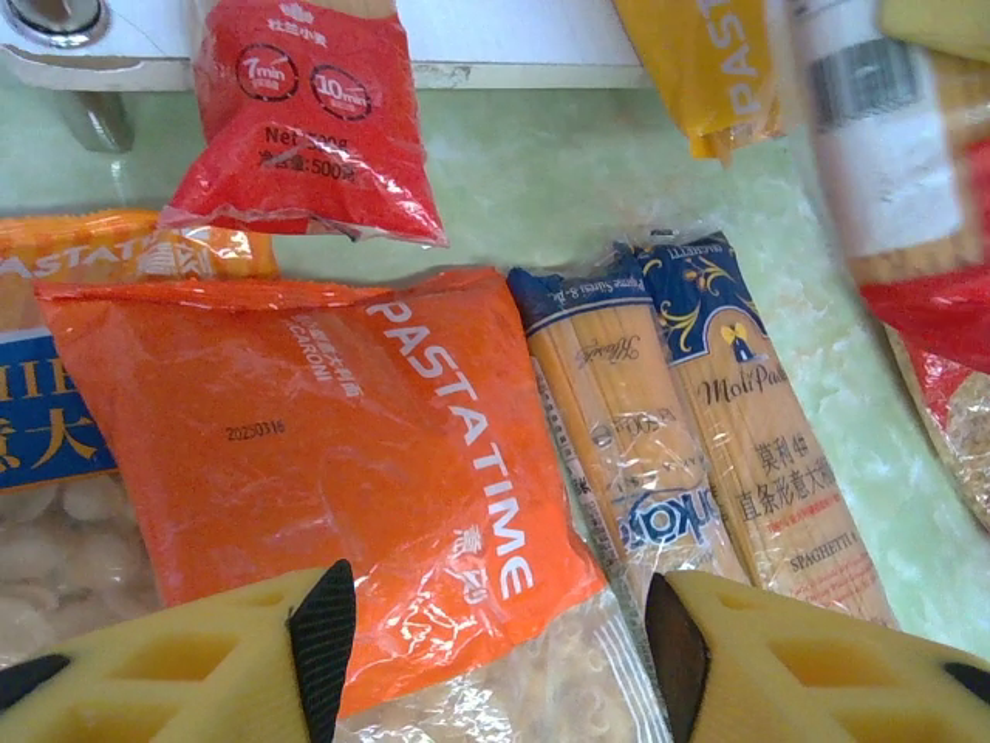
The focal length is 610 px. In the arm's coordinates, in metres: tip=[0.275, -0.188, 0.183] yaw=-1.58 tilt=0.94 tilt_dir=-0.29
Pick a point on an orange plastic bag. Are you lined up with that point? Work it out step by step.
Orange plastic bag: at (311, 435)
Spot straight below the gripper: (389, 582)
Offset right in the picture ~ -0.027 m
Offset up in the picture ~ 0.041 m
Picture right, in the arm's axes = (cos(yaw), sin(yaw)) = (cos(-1.58), sin(-1.58)) = (-0.009, -1.000)
Picture up, in the arm's axes = (-sin(yaw), cos(yaw)) = (1.000, -0.009)
Move = offset right * picture right + offset up * picture up = -0.027 * (-0.009, -1.000) + 0.041 * (1.000, -0.009) = (0.041, 0.027) m
Target = tip + move = (0.275, -0.188) + (0.041, 0.027) = (0.316, -0.161) m
Length of the move = sqrt(0.041**2 + 0.027**2) = 0.049 m
Lined up (within 0.02 m)? 0.049 >= 0.02, so no
